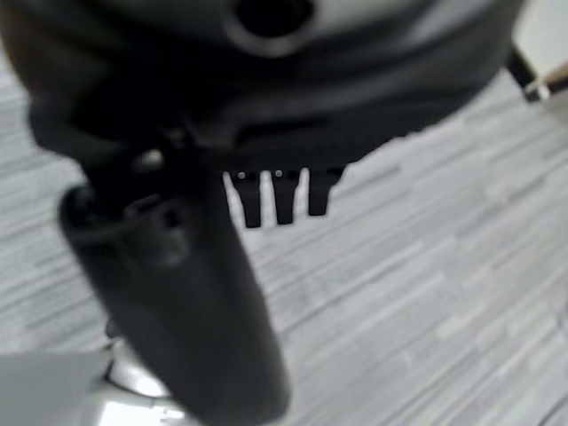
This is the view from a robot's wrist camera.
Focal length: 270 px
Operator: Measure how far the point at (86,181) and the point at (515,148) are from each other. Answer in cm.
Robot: About 110.7 centimeters.
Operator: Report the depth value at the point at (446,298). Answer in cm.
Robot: The point at (446,298) sits about 68.4 centimeters away.
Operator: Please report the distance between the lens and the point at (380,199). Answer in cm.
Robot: It's roughly 70.0 centimeters from the lens.
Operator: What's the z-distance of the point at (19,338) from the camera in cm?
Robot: Somewhere near 46.8 centimeters.
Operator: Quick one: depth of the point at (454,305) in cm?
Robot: That's 68.4 centimeters.
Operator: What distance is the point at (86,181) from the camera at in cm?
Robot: 6.0 centimeters, roughly.
